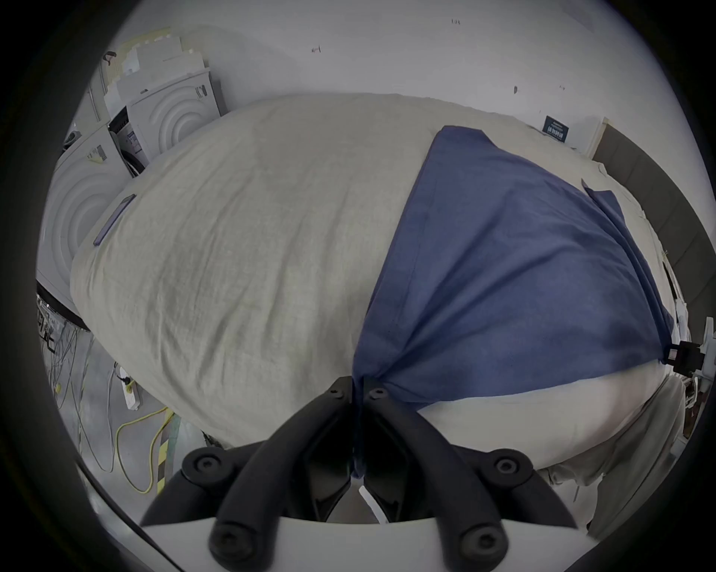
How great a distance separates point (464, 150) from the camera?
0.261 m

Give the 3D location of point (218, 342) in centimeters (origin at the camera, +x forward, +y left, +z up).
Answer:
(14.3, 11.3, -4.5)

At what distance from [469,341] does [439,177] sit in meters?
0.194

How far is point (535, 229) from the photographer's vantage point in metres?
0.177

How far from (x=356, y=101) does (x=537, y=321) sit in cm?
73.7

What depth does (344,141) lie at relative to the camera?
30.1 cm

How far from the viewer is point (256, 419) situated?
11.8 centimetres

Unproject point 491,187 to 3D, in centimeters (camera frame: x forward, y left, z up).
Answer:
(21.1, -16.4, 12.3)

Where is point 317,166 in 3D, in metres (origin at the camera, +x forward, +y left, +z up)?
(0.256, 0.056, 0.164)

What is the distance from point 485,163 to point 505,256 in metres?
0.184

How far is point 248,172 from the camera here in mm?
264

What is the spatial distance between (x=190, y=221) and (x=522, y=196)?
1.442 feet

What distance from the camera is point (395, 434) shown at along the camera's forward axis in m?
0.061

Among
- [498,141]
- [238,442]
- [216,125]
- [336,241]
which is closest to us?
[238,442]

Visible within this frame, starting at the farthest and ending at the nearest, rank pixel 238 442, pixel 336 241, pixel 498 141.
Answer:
pixel 498 141, pixel 336 241, pixel 238 442

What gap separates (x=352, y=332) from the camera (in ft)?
0.470

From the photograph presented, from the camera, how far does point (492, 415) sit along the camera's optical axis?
11.1 centimetres

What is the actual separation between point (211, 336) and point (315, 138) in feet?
1.159

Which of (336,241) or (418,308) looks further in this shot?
(336,241)

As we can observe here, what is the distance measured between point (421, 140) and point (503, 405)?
39.3cm

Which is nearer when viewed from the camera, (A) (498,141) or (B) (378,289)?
(B) (378,289)

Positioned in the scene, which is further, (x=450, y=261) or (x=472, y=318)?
(x=450, y=261)

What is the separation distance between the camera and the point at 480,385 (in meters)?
0.118
